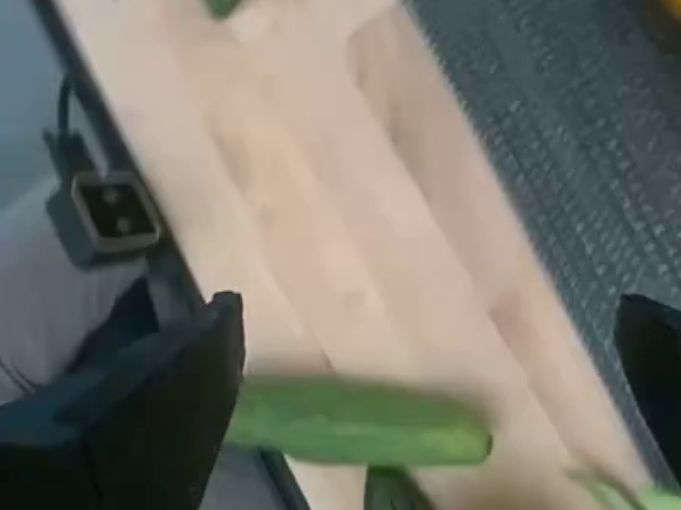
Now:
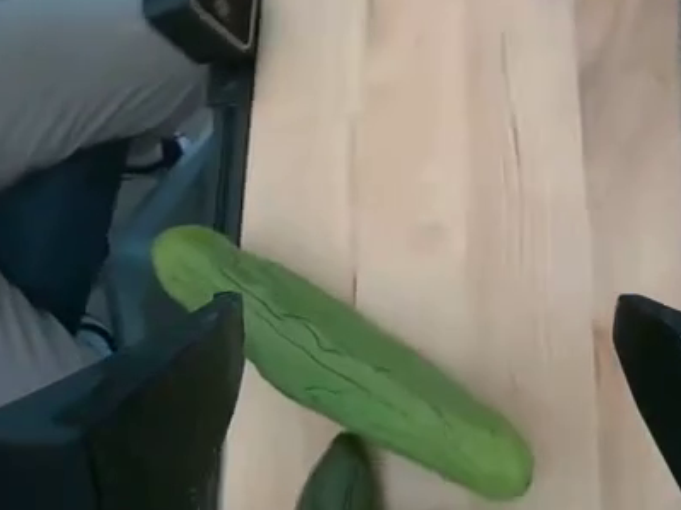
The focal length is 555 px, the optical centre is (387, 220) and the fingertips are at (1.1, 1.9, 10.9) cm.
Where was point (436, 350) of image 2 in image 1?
[401, 381]
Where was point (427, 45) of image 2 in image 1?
[278, 165]
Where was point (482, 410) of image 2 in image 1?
[447, 409]
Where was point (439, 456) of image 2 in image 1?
[427, 456]
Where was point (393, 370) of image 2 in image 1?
[378, 415]
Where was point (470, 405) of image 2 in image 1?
[439, 410]
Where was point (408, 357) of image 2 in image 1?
[386, 398]
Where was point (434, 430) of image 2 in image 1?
[418, 442]
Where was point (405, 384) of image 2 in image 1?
[388, 421]
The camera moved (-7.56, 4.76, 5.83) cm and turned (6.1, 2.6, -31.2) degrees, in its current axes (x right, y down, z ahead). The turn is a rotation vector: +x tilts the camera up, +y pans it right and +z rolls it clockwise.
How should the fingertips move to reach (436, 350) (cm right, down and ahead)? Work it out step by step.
Match in image 1: (401, 381)
Lens distortion: small
Without the rotation = (401, 381) rotated by (-6.1, -2.6, 31.2) degrees = (272, 421)
Parallax in x = 272 - 436 = -164 px
Pixels from centre = 272 - 387 = -115 px
Depth = (focal length * move right - pixels from centre * move ahead) / parallax = (555 * (-7.56) - (-115) * 5.83) / (-164) = (-4195.8 - (-670.45)) / (-164) = -3525.35 / (-164) = 21.5 cm
Right of the camera = (x - centre x) * depth / focal length = (436 - 387) * 21.5 / 555 = 1.9 cm
Down from the camera = (y - centre y) * depth / focal length = (350 - 220) * 21.5 / 555 = 5.0 cm
Offset = (right, down, depth) - fingertips = (1.9, 5.0, 21.5) - (1.1, 1.9, 10.9) = (0.8, 3.1, 10.6) cm
Between the fingers? no
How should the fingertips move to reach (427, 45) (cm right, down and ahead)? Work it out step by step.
Match in image 1: (278, 165)
Lens distortion: small
Without the rotation = (278, 165) rotated by (-6.1, -2.6, 31.2) degrees = (283, 166)
Parallax in x = 283 - 427 = -144 px
Pixels from centre = 283 - 387 = -104 px
Depth = (focal length * move right - pixels from centre * move ahead) / parallax = (555 * (-7.56) - (-104) * 5.83) / (-144) = (-4195.8 - (-606.32)) / (-144) = -3589.48 / (-144) = 24.9 cm
Right of the camera = (x - centre x) * depth / focal length = (427 - 387) * 24.9 / 555 = 1.8 cm
Down from the camera = (y - centre y) * depth / focal length = (45 - 220) * 24.9 / 555 = -7.9 cm
Offset = (right, down, depth) - fingertips = (1.8, -7.9, 24.9) - (1.1, 1.9, 10.9) = (0.7, -9.8, 14.0) cm
Between the fingers? no
